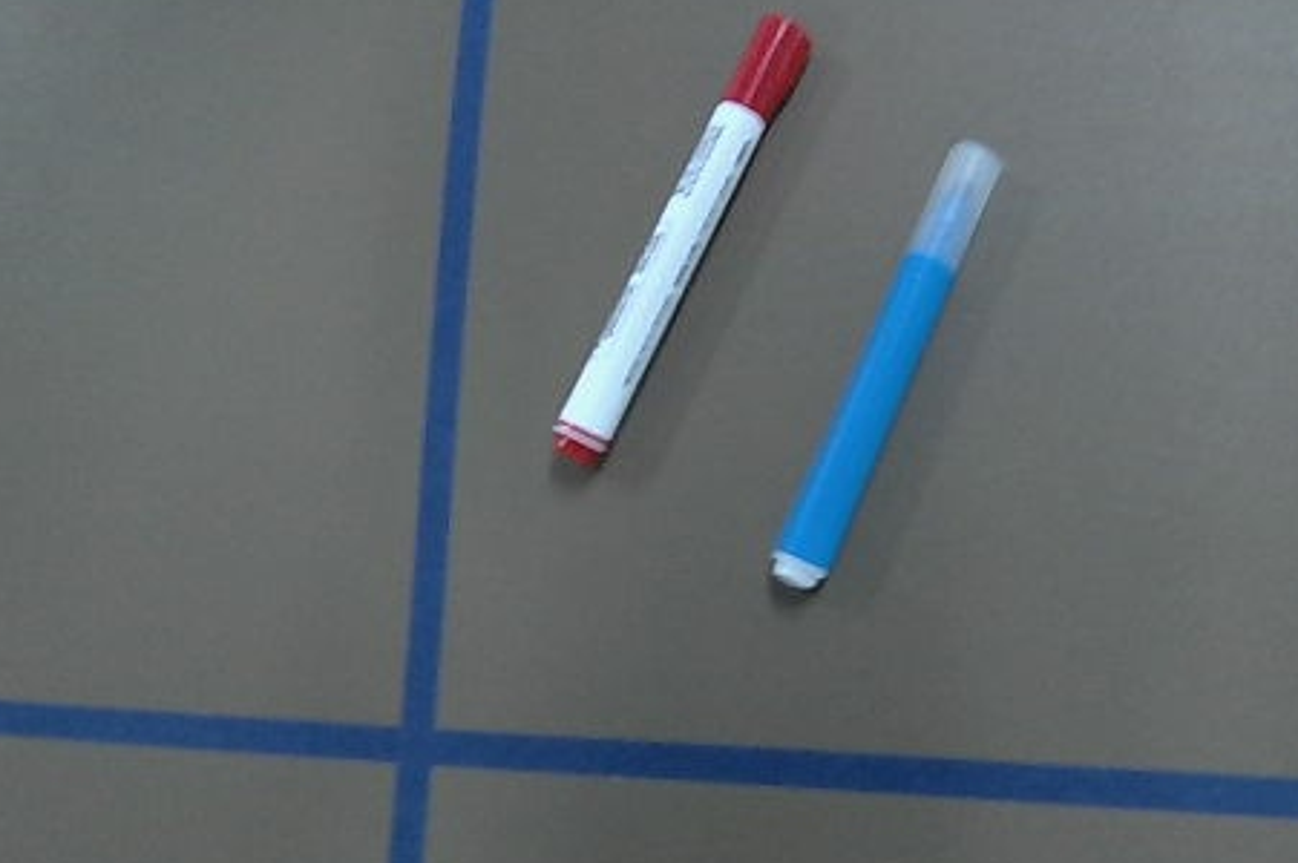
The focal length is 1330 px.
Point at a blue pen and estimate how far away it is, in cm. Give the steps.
Position in the image: (830, 493)
Edge pixels: (792, 585), (984, 145)
Apparent span = √((984 − 792)² + (585 − 145)²) = 480 px
True span ≈ 13.4 cm
Distance from the camera = focal length × true span / apparent span = 1330 × 13.4 / 480 = 37.1 cm
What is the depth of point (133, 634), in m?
0.39
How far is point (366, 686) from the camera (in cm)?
37.6
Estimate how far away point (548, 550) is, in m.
0.38
